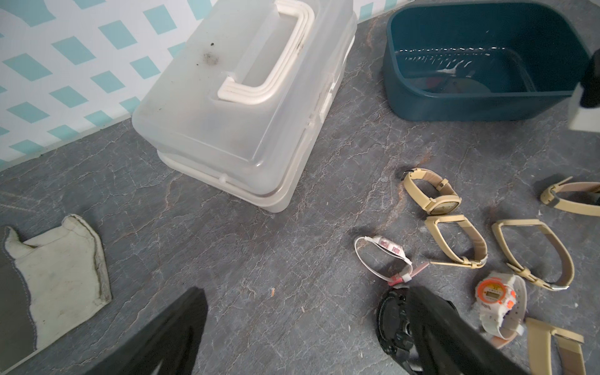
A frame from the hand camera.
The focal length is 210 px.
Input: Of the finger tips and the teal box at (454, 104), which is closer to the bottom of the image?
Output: The finger tips
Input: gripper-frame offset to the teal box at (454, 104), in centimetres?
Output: Right 19.1 centimetres / up 5.0 centimetres / forward 21.4 centimetres
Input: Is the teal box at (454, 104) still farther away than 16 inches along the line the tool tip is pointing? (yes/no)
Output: No
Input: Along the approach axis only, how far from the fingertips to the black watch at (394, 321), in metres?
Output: 0.058 metres
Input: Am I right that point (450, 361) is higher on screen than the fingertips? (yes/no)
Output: No
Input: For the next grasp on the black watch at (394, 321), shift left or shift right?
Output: Right
